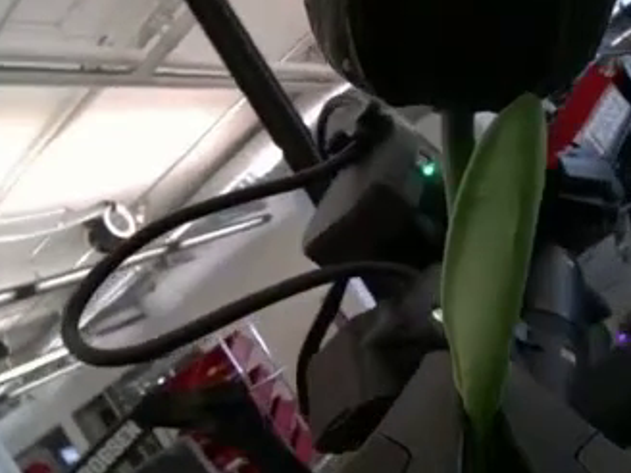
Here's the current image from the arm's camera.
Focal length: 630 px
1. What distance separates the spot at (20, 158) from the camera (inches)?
160.0 inches
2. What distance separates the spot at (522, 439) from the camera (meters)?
0.070 meters
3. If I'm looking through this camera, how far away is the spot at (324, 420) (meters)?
0.218 meters
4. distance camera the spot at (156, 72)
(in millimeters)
3959 millimeters
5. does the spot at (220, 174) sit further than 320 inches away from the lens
no
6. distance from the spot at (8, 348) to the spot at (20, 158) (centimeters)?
158.8 centimeters
